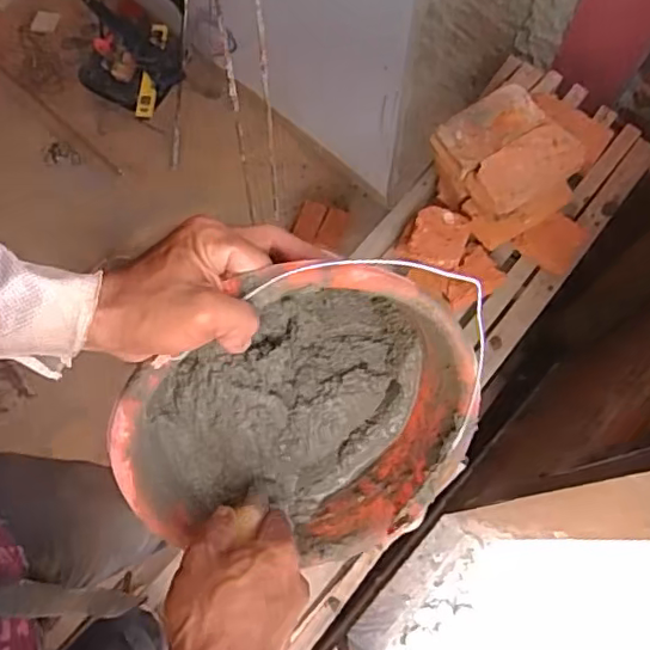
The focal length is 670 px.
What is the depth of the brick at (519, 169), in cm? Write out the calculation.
Opposite edges: (474, 201), (577, 139)
Real span ≈ 22.2 cm
Span in the image = √((577 - 474)² + (201 - 139)²) = 120 px
Depth = focal length × real span / span in the image = 670 × 22.2 / 120 = 124.0 cm
